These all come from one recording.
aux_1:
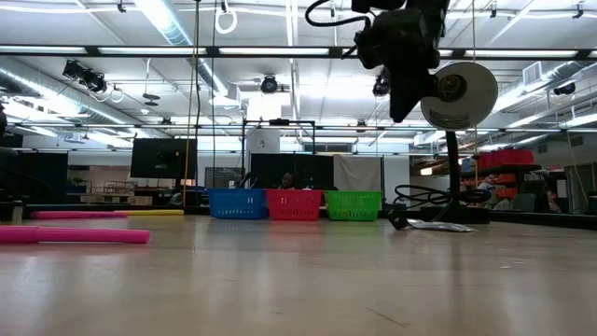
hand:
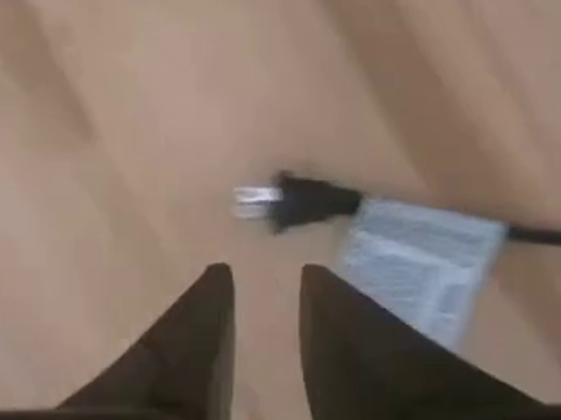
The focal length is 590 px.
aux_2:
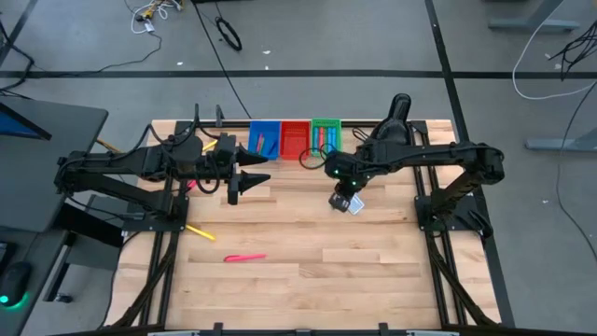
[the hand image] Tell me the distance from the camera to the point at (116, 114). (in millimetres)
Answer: 251 mm.
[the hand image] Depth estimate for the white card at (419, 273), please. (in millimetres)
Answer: About 252 mm.
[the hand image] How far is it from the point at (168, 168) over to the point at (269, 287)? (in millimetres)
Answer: 69 mm
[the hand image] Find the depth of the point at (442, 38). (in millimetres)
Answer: That's 246 mm.
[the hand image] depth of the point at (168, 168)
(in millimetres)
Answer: The camera is 254 mm from the point at (168, 168).
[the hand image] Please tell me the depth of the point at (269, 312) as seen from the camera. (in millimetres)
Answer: Estimated at 261 mm.
